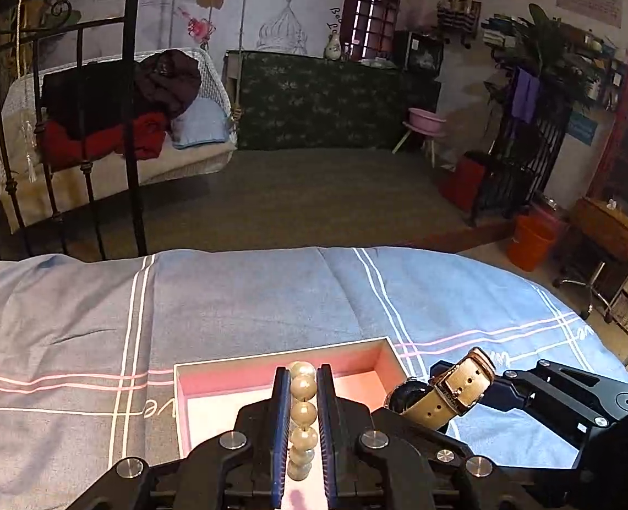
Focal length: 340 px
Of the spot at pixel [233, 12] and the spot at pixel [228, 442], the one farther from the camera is the spot at pixel [233, 12].
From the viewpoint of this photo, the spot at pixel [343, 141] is two hundred sixty-five centimetres away.
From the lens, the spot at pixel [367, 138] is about two hundred seventy-four centimetres away.
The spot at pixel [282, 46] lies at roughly two hundred thirty-six centimetres from the camera.
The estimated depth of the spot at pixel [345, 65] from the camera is two hundred thirty centimetres.
